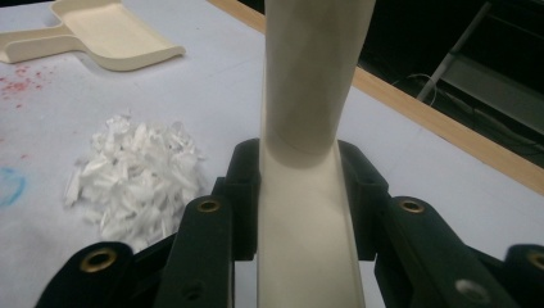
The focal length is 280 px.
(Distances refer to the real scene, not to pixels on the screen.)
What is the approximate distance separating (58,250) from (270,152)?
0.182 metres

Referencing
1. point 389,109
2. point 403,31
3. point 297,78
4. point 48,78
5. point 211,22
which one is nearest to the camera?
point 297,78

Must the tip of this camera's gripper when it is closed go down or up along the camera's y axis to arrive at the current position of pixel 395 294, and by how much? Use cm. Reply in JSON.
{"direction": "down", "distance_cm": 2.7}

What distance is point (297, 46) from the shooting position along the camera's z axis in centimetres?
6.8

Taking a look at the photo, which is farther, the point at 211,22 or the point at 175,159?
the point at 211,22

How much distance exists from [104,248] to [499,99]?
1.709m

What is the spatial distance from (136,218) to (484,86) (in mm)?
1633

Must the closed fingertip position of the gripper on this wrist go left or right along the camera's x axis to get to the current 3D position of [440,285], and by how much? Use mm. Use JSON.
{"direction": "right", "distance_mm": 21}

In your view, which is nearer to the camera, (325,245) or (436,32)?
(325,245)

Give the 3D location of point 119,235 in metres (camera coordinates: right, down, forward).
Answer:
(-0.109, 0.059, 0.199)

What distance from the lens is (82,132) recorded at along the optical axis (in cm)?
25.6

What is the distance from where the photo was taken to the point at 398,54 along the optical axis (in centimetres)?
159.6

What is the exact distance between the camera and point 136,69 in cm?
33.3

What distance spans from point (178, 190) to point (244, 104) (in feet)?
0.450

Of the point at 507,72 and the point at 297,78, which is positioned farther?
the point at 507,72

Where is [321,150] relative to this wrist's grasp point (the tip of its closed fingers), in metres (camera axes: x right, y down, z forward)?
(0.008, -0.008, -0.019)

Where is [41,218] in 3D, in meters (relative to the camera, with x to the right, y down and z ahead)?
(-0.165, 0.047, 0.198)

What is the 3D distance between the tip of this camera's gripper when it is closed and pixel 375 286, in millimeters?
153

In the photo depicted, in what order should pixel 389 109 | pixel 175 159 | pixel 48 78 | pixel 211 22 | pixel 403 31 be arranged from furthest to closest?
1. pixel 403 31
2. pixel 211 22
3. pixel 389 109
4. pixel 48 78
5. pixel 175 159

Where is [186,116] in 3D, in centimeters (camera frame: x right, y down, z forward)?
(-9.0, -4.0, 29.6)

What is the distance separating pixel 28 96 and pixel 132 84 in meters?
0.095

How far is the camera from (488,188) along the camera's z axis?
0.307 m

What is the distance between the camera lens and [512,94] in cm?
127.7

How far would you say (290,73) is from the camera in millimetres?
74

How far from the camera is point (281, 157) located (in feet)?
0.306

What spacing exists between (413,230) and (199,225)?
0.049m

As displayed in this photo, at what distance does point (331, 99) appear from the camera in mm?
79
